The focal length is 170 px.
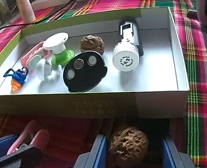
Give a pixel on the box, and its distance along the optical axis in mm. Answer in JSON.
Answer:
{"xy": [155, 100], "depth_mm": 119}

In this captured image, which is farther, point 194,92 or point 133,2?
point 133,2

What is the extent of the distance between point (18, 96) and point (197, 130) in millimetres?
157

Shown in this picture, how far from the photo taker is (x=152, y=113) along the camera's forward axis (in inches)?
5.14

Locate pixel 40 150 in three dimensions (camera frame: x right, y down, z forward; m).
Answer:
(-0.053, 0.052, 0.127)

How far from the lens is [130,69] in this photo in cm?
17.8

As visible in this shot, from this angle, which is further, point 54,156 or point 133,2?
point 133,2

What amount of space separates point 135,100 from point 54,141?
0.08 metres

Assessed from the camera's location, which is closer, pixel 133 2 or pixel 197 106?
pixel 197 106

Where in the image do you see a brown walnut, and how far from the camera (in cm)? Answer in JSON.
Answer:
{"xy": [128, 146], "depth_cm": 10.3}

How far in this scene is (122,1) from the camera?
350mm

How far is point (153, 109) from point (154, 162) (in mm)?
41

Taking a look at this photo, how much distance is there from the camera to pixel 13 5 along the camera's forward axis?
522 mm

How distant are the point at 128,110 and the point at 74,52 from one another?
0.13 metres

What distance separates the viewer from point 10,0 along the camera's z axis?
502 millimetres

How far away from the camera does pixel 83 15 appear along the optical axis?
0.23 meters

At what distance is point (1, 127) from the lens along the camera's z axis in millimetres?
174

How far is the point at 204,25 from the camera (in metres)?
0.21

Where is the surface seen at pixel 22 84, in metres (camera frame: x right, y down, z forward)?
(-0.109, -0.001, 0.214)
